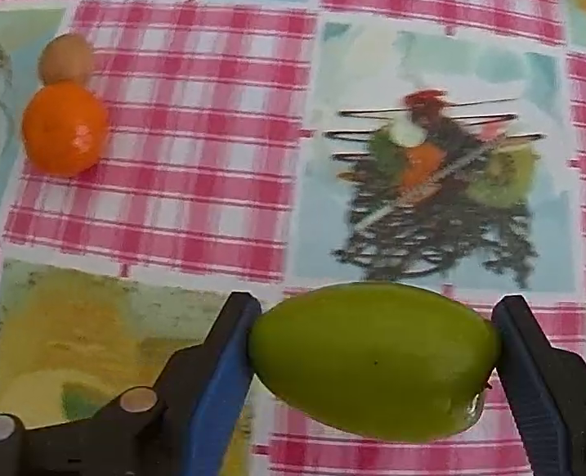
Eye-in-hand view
What's the camera depth reading for the spot at pixel (74, 2)? Round it.
Around 22 centimetres
Distance of the spot at pixel (176, 203) from the lens? Round it.
Around 19 centimetres
Is the spot at pixel (576, 78) nearer the camera than the spot at pixel (441, 420) is? Answer yes or no.
No
